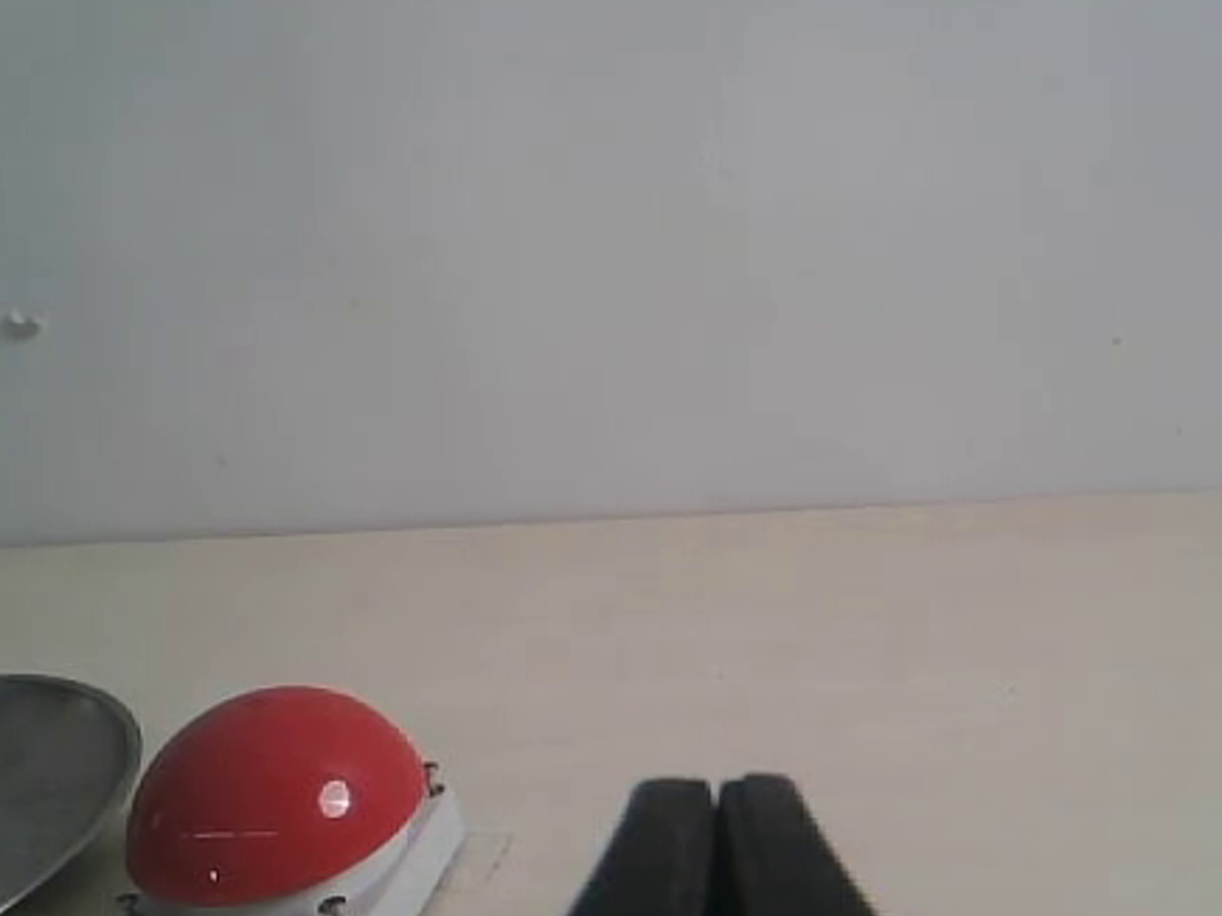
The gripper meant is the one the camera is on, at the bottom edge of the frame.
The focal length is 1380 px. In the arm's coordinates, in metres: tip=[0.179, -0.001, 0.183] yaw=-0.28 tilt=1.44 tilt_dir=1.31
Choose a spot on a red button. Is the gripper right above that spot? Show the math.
Red button: pixel (276, 790)
Going straight down, the gripper lands: below the picture
Gap right in the picture ≈ -0.142 m
Gap up in the picture ≈ 0.235 m
Picture right, in the arm's axes = (cos(yaw), sin(yaw)) = (cos(-0.28), sin(-0.28)) = (0.961, -0.276)
Picture up, in the arm's axes = (-sin(yaw), cos(yaw)) = (0.276, 0.961)
Move = gap right * picture right + gap up * picture up = -0.142 * (0.961, -0.276) + 0.235 * (0.276, 0.961) = (-0.072, 0.265) m
Goal = tip + move = (0.179, -0.001) + (-0.072, 0.265) = (0.107, 0.264) m
Length of the move = sqrt((-0.072)^2 + 0.265^2) = 0.275 m
Lined up (within 0.02 m)? 0.275 >= 0.02, so no
